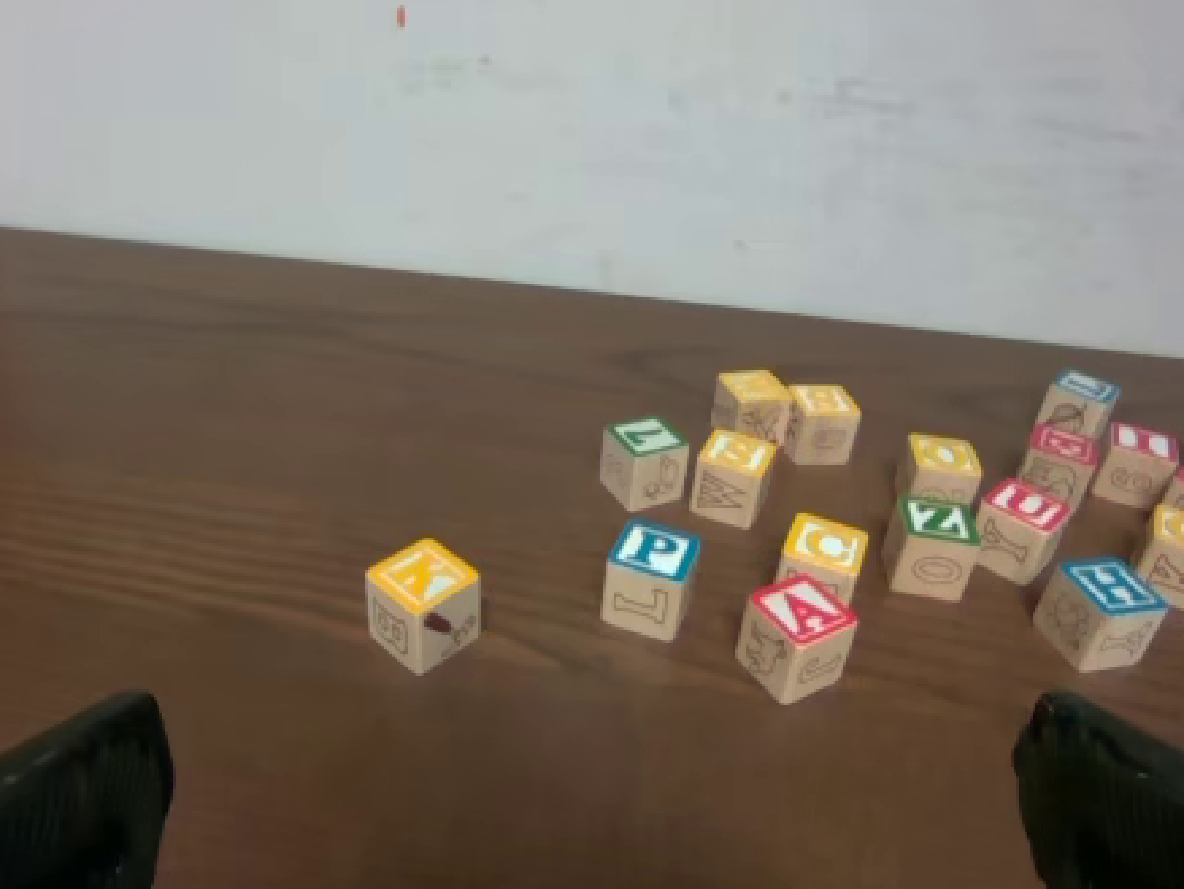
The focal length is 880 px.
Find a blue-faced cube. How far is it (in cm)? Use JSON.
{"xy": [655, 552], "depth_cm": 33.1}
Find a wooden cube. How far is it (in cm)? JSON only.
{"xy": [423, 582], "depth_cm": 30.6}
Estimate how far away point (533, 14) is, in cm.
53.5
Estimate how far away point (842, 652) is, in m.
0.313
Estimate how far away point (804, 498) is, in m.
0.421
